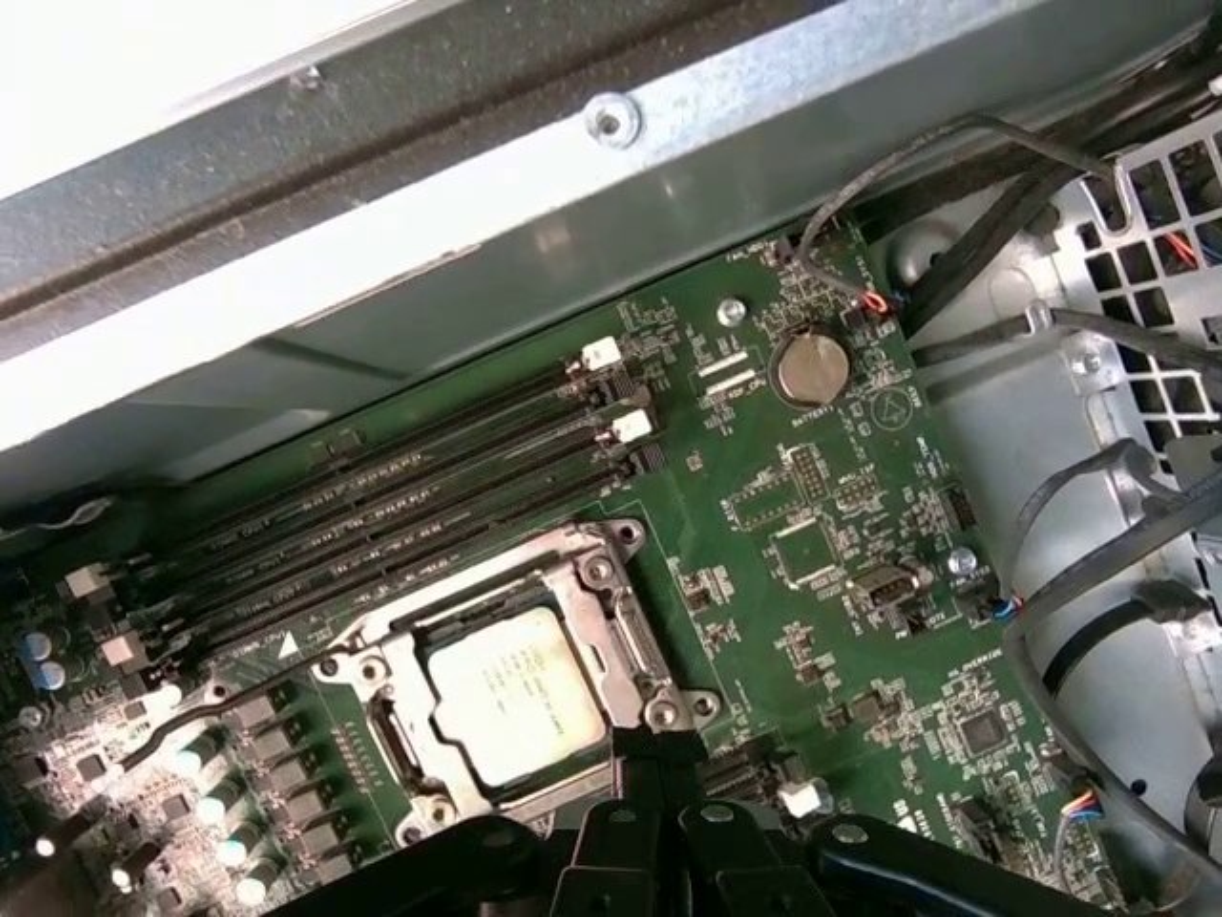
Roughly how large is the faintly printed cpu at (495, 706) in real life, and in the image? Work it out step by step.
Actual span ≈ 4.3 cm
Endpoints: (441, 732), (580, 667)
Span in pixels = √((580 - 441)² + (732 - 667)²) = 153 px
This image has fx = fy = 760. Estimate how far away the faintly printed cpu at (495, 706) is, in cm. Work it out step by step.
Distance from the camera = focal length × actual span / span in pixels = 760 × 4.3 / 153 = 21.4 cm
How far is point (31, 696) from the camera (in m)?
0.213
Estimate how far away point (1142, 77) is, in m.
0.209
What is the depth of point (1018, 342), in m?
0.235
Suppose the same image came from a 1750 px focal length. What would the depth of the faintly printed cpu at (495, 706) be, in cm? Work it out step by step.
Distance from the camera = focal length × actual span / span in pixels = 1750 × 4.3 / 153 = 49.2 cm
